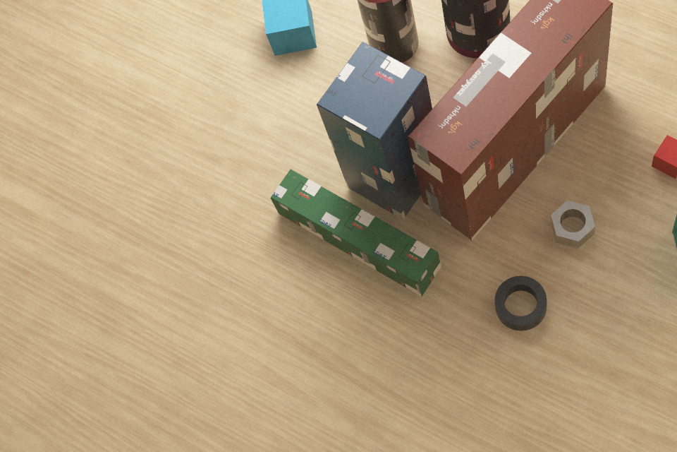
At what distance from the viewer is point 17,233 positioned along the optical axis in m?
1.33

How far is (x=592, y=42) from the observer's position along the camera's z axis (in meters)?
1.15

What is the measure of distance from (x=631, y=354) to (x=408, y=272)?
0.23 meters

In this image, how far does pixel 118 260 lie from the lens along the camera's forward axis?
1297 millimetres

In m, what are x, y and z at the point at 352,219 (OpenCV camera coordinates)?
(0.014, -0.006, 1.224)

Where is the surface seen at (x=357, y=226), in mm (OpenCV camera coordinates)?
(18, 0, 1220)

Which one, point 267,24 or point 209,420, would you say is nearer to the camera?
point 209,420

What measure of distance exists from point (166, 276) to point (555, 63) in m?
0.46

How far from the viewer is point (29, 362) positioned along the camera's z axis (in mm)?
1271

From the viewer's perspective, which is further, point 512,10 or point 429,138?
point 512,10

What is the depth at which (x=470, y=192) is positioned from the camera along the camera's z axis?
1143 millimetres

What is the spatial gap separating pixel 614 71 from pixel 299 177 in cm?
34.7

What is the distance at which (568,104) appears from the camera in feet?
3.99

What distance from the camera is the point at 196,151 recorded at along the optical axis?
1.33 metres

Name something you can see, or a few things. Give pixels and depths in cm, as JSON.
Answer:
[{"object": "cube", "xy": [289, 25], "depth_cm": 131.3}]

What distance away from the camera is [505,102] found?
43.75 inches

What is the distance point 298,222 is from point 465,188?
8.45 inches

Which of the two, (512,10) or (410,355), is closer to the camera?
(410,355)
